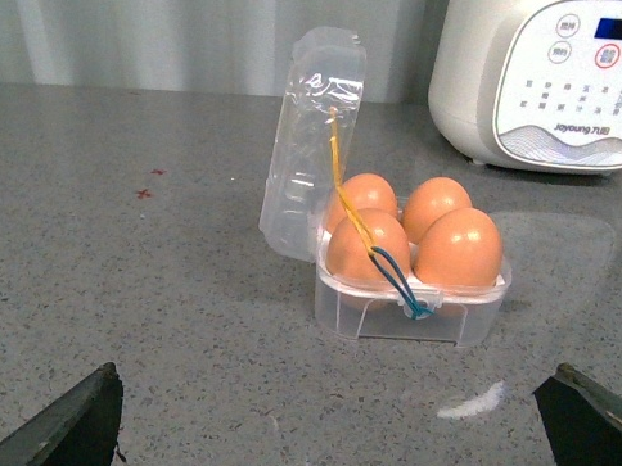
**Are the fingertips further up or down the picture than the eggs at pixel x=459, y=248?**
down

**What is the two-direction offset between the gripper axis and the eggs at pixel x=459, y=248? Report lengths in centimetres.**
right by 7.5 cm, down by 4.2 cm

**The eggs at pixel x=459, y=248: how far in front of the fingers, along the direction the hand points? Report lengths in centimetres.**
14.0 cm

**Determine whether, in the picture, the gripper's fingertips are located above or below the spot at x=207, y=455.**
above

